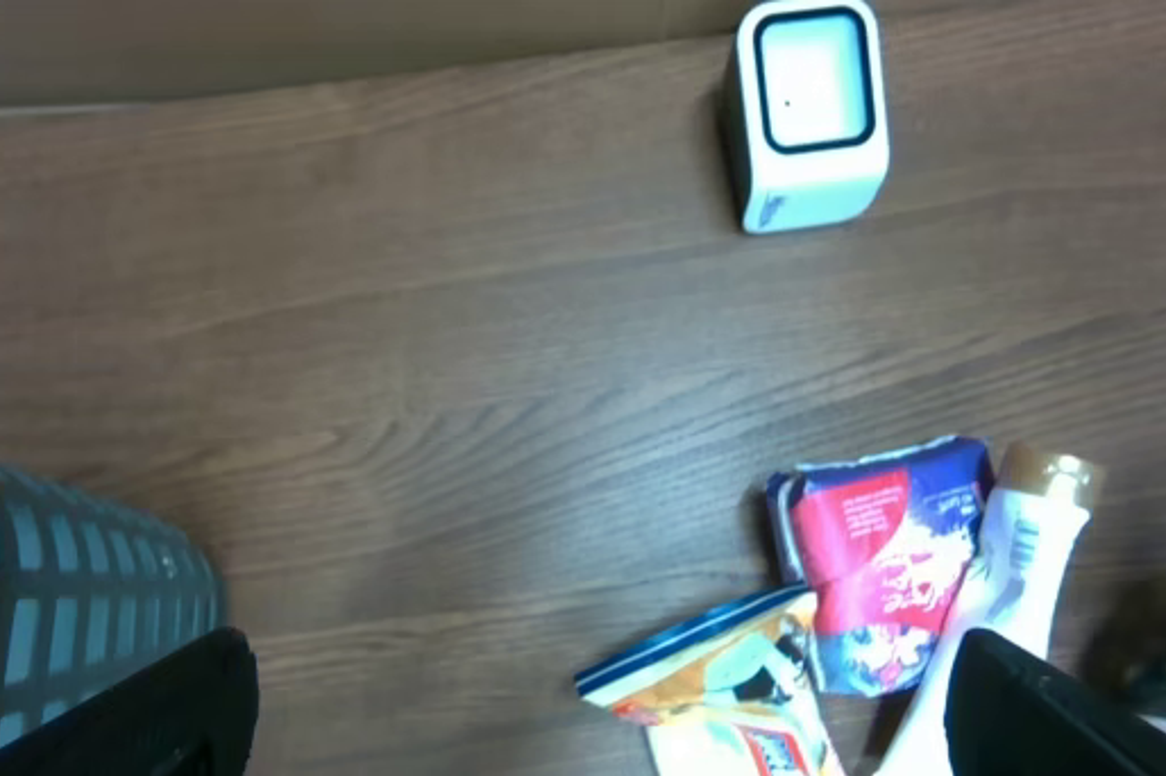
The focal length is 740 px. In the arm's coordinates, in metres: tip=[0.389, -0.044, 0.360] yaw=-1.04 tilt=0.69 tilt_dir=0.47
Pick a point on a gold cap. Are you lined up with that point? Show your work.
Gold cap: pixel (1046, 475)
Where the gripper would land if lowered straight down: (557, 606)
Gap right in the image ≈ 0.253 m
Gap up in the image ≈ 0.069 m
Image right, in the arm's axes = (cos(yaw), sin(yaw)) = (cos(-1.04), sin(-1.04)) = (0.506, -0.862)
Image up, in the arm's axes = (-sin(yaw), cos(yaw)) = (0.862, 0.506)
Move = gap right · image right + gap up · image up = 0.253 · (0.506, -0.862) + 0.069 · (0.862, 0.506) = (0.187, -0.183) m
Target = tip + move = (0.389, -0.044) + (0.187, -0.183) = (0.576, -0.227) m
Length of the move = √(0.187² + (-0.183)²) = 0.262 m
Lined up (within 0.02 m)? 0.262 ≥ 0.02, so no
